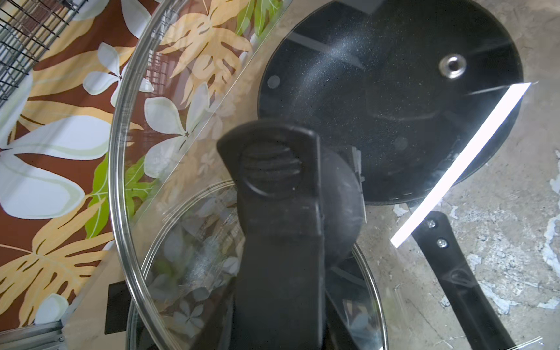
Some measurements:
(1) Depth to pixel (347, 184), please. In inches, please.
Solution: 3.8
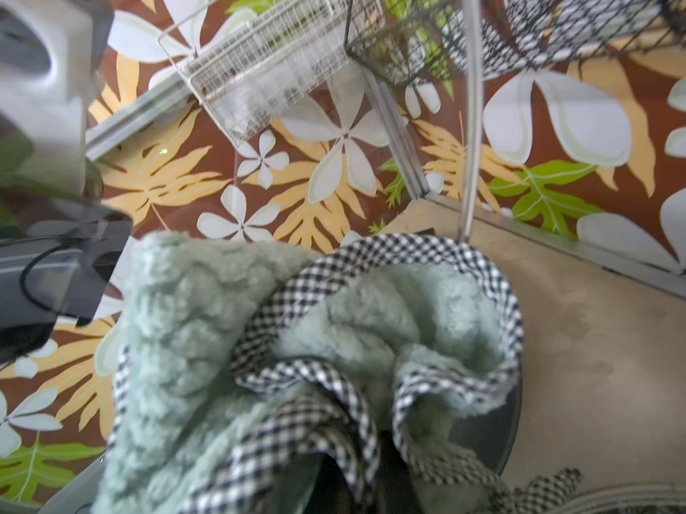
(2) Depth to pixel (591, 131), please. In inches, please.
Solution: 11.7
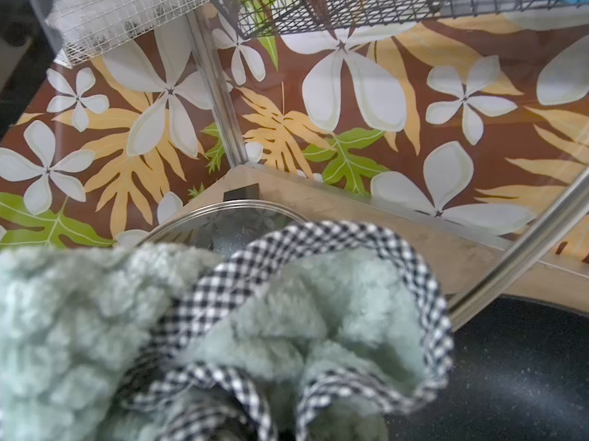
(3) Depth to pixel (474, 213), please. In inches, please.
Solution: 19.3
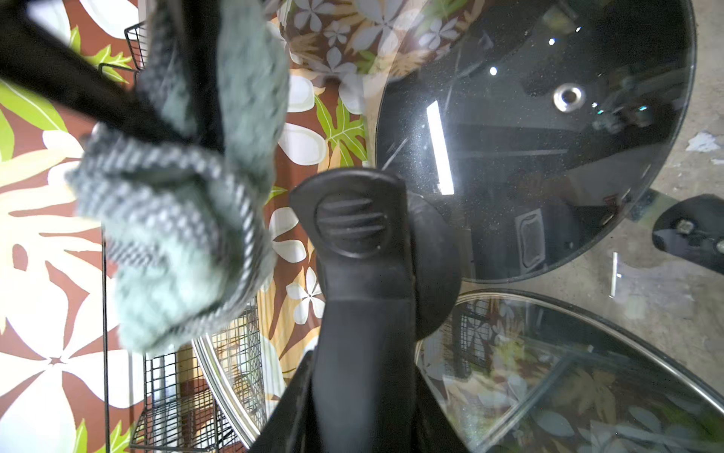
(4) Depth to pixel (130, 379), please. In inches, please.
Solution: 13.7
